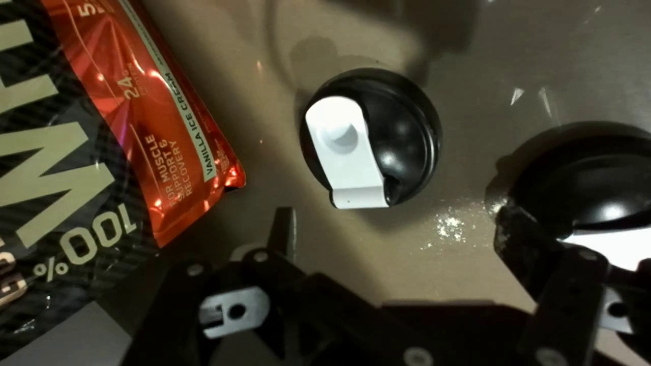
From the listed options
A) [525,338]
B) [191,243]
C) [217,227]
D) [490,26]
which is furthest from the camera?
[191,243]

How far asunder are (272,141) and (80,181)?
0.13 meters

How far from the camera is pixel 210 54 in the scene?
0.904 ft

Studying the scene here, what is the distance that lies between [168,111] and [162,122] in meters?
0.01

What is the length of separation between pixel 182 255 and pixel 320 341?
383 millimetres

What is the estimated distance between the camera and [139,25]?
9.88 inches

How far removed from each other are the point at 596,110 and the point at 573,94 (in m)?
0.01

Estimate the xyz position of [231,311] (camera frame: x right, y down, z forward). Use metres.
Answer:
(-0.030, 0.039, 0.114)

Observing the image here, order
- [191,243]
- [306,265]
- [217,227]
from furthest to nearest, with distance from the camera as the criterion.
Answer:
[191,243] → [217,227] → [306,265]

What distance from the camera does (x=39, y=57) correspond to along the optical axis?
196 mm

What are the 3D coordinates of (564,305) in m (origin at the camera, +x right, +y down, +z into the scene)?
(0.055, 0.028, 0.086)

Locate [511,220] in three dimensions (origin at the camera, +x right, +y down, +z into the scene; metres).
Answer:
(0.072, 0.014, 0.147)

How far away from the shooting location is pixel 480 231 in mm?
265

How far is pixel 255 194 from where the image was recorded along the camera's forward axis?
0.33 m

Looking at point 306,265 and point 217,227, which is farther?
point 217,227

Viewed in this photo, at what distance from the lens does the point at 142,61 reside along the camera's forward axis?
243mm

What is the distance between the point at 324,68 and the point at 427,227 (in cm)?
13.8

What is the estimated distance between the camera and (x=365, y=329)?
7.7 cm

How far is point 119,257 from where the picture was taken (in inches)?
8.77

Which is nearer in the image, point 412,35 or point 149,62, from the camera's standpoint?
point 412,35

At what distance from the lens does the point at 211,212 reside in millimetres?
371

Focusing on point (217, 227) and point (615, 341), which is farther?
point (217, 227)
